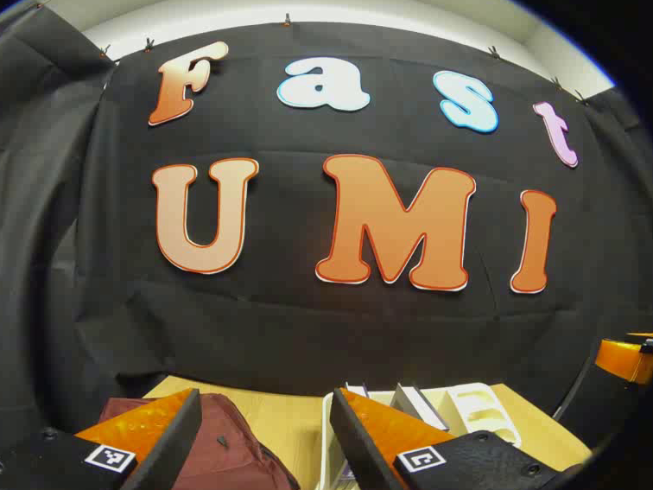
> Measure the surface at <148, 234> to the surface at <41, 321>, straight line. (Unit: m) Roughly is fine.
0.43
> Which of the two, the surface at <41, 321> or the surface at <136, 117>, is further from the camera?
surface at <136, 117>
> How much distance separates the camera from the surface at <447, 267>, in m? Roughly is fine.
0.58
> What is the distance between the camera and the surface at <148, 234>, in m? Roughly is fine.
0.62
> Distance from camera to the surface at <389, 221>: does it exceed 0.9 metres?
no
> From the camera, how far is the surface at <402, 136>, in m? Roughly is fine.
0.58
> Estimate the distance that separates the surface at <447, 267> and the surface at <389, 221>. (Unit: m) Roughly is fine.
0.18
